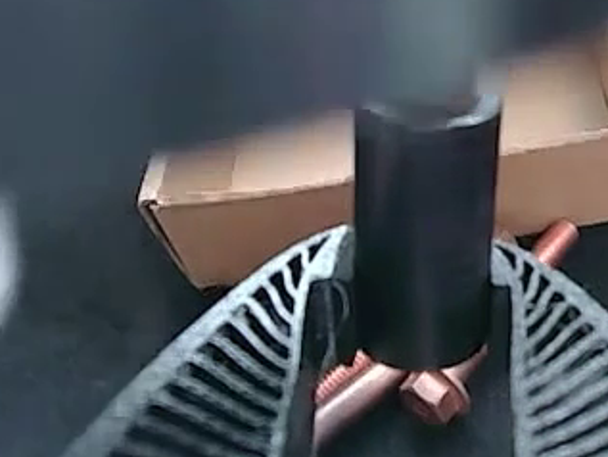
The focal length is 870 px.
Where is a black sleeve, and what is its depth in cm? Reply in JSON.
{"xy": [426, 221], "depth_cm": 11.5}
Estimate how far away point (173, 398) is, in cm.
9.5
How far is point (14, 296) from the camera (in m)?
0.310
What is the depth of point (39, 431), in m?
0.266
